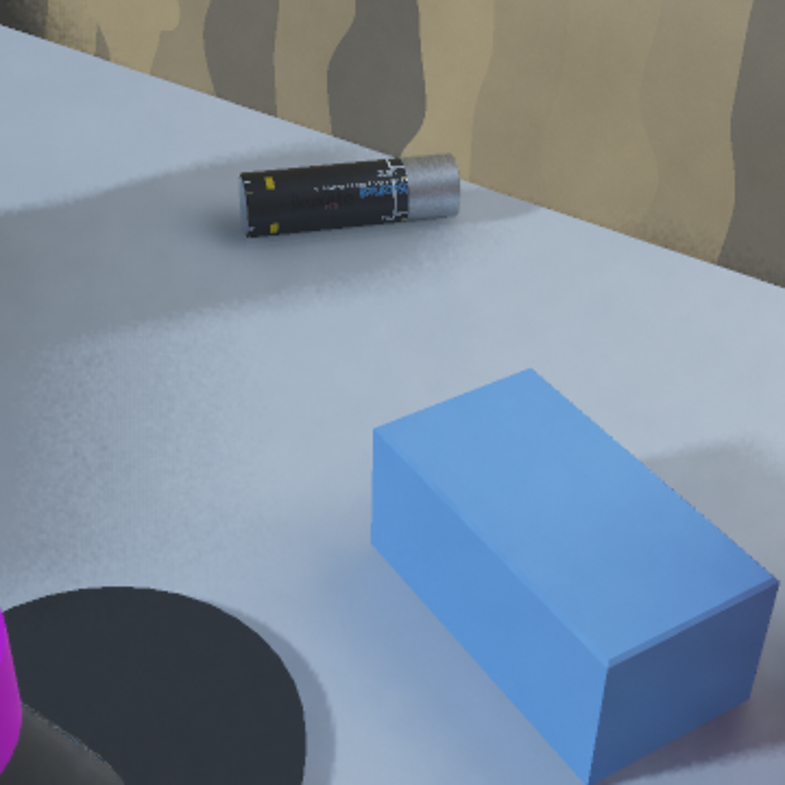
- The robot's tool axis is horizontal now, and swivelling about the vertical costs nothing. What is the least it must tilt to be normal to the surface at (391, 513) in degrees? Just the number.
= 0
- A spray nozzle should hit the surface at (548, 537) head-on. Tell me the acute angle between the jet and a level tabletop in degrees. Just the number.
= 90
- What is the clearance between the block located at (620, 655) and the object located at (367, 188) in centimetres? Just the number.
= 12.5
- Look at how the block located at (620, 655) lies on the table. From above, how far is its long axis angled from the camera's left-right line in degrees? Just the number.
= 57
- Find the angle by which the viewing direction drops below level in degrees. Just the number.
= 38
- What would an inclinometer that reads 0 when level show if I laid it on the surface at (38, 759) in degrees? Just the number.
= 63
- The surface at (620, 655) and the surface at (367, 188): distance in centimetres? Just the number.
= 22.2
